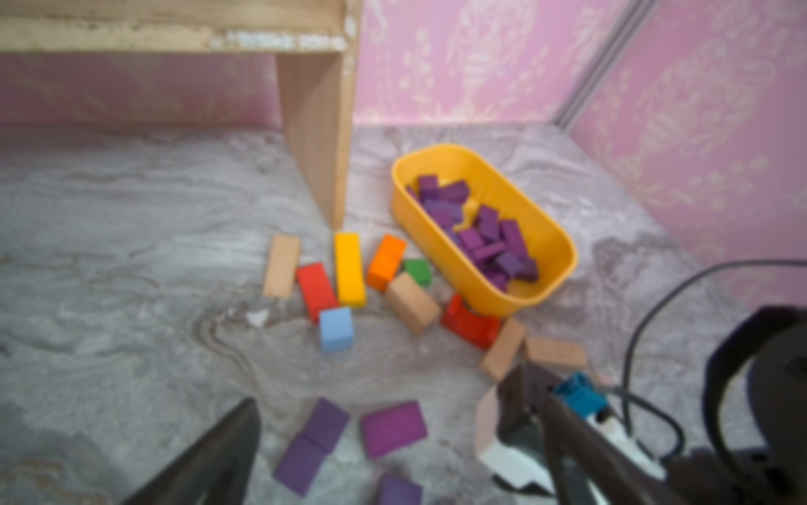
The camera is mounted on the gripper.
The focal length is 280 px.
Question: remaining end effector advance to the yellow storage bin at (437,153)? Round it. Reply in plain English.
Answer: Depth-wise, along the approach, the yellow storage bin at (437,153) lies in front of the fingers by 38 centimetres.

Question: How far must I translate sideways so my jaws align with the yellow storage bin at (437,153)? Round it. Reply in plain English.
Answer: Seen from the wrist camera, the yellow storage bin at (437,153) is offset from the fingertips by 6 centimetres to the right.

